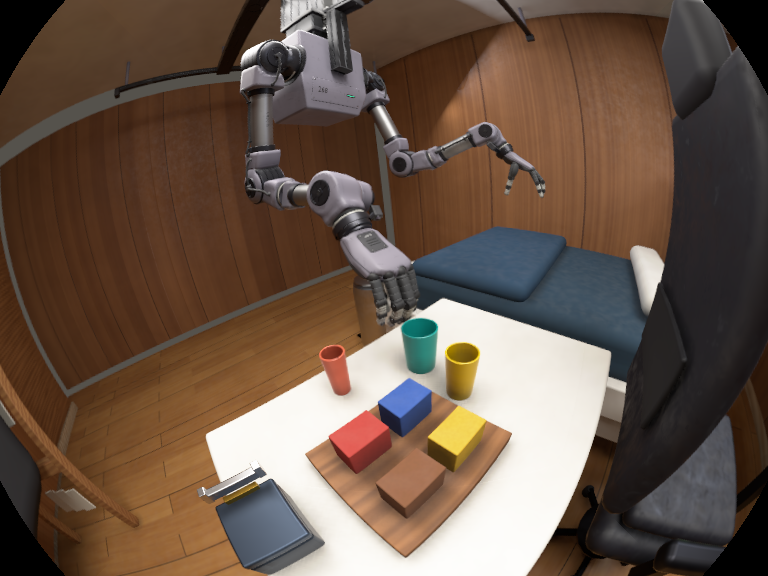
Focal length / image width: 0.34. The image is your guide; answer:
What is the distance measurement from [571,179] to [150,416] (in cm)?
375.2

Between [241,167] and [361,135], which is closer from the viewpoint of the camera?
[241,167]

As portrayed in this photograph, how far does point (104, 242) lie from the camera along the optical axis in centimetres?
147.1

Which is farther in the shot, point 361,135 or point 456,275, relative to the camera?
point 361,135

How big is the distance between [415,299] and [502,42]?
8.692ft

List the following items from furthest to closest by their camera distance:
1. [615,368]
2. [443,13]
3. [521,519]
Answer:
[443,13] > [615,368] > [521,519]

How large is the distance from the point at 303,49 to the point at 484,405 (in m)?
0.89

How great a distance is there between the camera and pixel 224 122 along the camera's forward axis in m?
2.05

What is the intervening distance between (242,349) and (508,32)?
3.72 m

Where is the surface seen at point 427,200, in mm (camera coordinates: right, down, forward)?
(495, -996, 2806)

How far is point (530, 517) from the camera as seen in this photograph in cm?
18.7

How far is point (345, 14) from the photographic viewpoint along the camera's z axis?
1.551 ft

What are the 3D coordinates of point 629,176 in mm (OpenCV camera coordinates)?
(1870, -849, 1201)

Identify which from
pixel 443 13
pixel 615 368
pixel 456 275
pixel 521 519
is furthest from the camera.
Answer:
pixel 443 13

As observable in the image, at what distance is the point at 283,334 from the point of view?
2.16m

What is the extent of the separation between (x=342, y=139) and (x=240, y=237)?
188.7 cm

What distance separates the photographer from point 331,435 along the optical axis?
283 millimetres

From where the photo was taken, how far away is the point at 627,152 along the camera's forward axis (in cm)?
113.5

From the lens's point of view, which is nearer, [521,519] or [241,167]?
[521,519]

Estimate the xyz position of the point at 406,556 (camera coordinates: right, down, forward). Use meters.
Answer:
(0.024, 0.286, 0.168)

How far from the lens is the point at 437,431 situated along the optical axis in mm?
274

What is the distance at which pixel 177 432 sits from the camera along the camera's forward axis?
1.10 metres

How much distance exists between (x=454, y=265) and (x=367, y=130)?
3.13 meters
